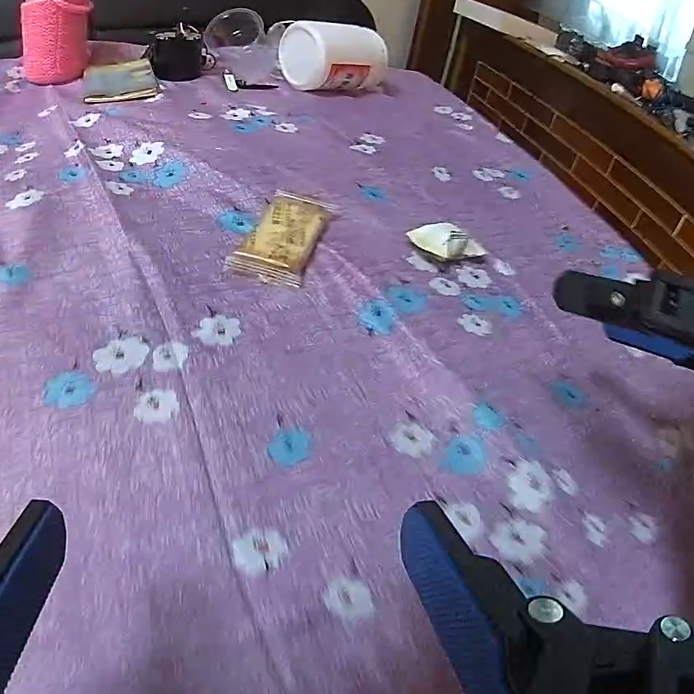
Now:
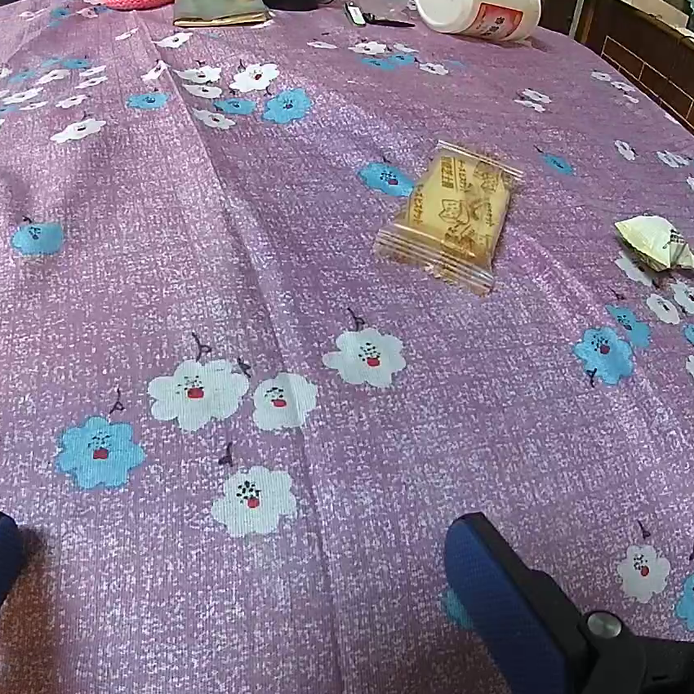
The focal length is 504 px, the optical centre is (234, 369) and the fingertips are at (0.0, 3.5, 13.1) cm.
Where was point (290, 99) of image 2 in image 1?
[171, 169]
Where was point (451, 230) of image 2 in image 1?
[272, 252]
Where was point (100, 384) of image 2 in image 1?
[64, 355]
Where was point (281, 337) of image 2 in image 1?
[166, 323]
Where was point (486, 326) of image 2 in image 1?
[295, 308]
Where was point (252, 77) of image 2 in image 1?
[145, 153]
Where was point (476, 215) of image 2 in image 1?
[293, 240]
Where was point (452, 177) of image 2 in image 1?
[280, 216]
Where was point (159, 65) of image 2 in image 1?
[77, 144]
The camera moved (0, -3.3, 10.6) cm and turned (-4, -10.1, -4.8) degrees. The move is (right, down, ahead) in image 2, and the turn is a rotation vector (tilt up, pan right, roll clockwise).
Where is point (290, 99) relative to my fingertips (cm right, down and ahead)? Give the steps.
In image 1: (171, 169)
Lens distortion: too large to triangulate
Depth ≈ 22.8 cm
Right of the camera ≈ 2.8 cm
Down from the camera ≈ -13.7 cm
Offset = (right, down, depth) - fingertips = (2.8, -13.7, 22.8) - (0.0, 3.5, 13.1) = (2.8, -17.2, 9.7) cm
Between the fingers? no
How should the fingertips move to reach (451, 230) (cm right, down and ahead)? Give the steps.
In image 1: (272, 252)
Lens distortion: too large to triangulate
Depth ≈ 16.5 cm
Right of the camera ≈ 7.8 cm
Down from the camera ≈ -5.0 cm
Offset = (right, down, depth) - fingertips = (7.8, -5.0, 16.5) - (0.0, 3.5, 13.1) = (7.8, -8.5, 3.4) cm
Between the fingers? no
